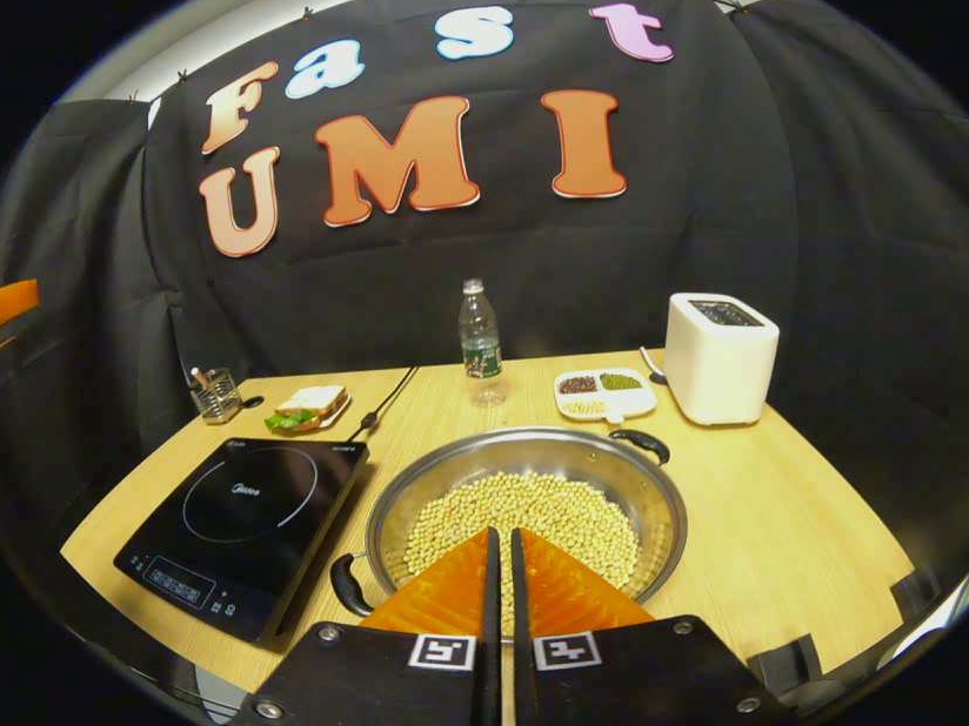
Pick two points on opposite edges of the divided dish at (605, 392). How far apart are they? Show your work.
Physical size ≈ 16.1 cm
Edge pixels: (554, 395), (654, 395)
Apparent size = 654 - 554 = 100 px
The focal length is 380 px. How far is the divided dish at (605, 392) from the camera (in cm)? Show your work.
Distance = focal length × physical size / apparent size = 380 × 16.1 / 100 = 61.2 cm
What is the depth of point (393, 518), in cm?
32.7
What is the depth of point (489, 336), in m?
0.586
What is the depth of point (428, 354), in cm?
88.2
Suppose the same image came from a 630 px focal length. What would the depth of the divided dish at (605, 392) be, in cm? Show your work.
Distance = focal length × physical size / apparent size = 630 × 16.1 / 100 = 101.4 cm
